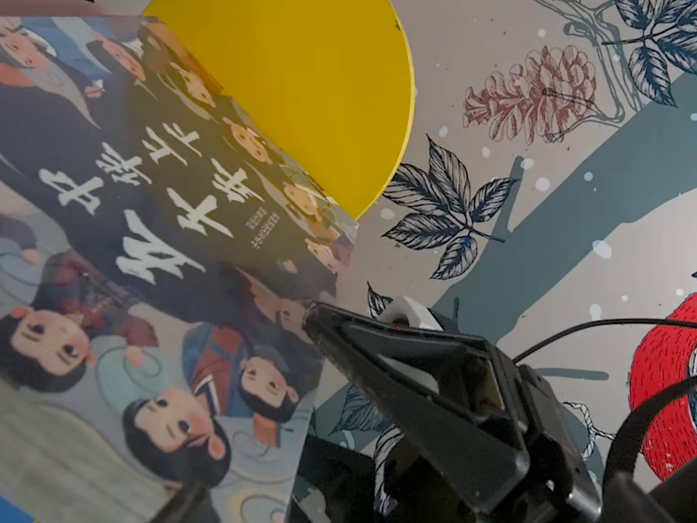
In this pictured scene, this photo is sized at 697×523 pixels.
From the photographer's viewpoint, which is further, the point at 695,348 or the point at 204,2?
the point at 695,348

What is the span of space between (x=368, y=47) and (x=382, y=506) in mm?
242

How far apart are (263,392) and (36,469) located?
0.202ft

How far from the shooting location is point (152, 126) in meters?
0.237

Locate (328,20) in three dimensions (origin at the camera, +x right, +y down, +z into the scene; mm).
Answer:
(-12, -146, 327)

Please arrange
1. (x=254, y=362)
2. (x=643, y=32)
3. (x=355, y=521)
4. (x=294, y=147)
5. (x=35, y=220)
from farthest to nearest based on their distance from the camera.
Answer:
(x=643, y=32)
(x=294, y=147)
(x=355, y=521)
(x=254, y=362)
(x=35, y=220)

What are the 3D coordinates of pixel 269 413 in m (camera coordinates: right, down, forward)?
(-0.023, 0.042, 0.168)

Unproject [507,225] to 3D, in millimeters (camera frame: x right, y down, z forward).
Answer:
(210, -46, 663)

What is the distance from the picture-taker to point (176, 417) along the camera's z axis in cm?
14.7

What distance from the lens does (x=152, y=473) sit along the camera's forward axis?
13.4cm

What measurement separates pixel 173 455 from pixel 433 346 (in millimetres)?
97

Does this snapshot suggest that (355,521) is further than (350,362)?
Yes

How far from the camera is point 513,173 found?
65.0cm

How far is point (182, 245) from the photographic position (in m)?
0.197

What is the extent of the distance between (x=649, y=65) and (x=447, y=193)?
0.935 feet

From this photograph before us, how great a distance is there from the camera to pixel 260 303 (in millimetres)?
207

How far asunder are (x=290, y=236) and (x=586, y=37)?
520 mm

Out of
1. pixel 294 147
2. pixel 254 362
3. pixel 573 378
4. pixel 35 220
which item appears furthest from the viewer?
pixel 573 378

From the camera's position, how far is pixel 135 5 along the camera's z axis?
58.8 cm

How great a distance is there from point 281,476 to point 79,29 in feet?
0.678

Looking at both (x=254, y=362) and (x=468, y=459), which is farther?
(x=254, y=362)

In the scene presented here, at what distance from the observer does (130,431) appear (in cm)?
13.8

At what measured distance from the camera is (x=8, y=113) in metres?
0.176
